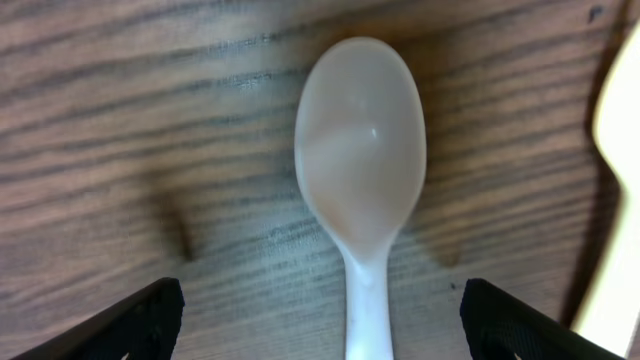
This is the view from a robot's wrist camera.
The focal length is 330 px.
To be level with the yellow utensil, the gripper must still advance 0.6cm.
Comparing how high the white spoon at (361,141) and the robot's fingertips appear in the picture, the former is higher.
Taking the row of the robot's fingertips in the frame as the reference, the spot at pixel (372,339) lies below it.
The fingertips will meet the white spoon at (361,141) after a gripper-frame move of 1.1cm right, 4.6cm up and 0.5cm forward.
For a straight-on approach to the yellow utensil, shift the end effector 9.5cm right and 1.5cm down.
